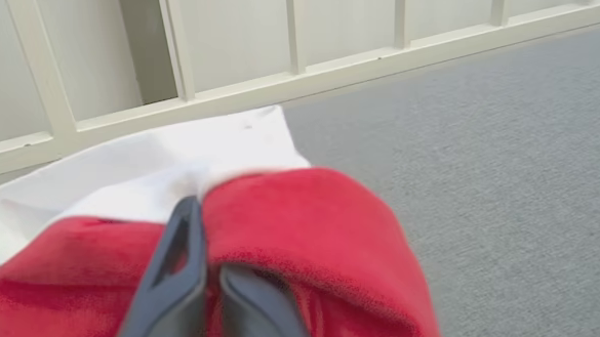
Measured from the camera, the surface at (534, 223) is 12.7 inches away.
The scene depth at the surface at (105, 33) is 35.9 inches.
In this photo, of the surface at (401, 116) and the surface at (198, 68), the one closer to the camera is the surface at (401, 116).
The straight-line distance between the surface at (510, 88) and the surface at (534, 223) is 7.0 inches.
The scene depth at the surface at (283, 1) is 39.2 inches.
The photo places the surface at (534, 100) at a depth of 17.4 inches.
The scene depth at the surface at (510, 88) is 18.3 inches.
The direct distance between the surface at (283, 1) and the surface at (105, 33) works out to 13.8 inches.
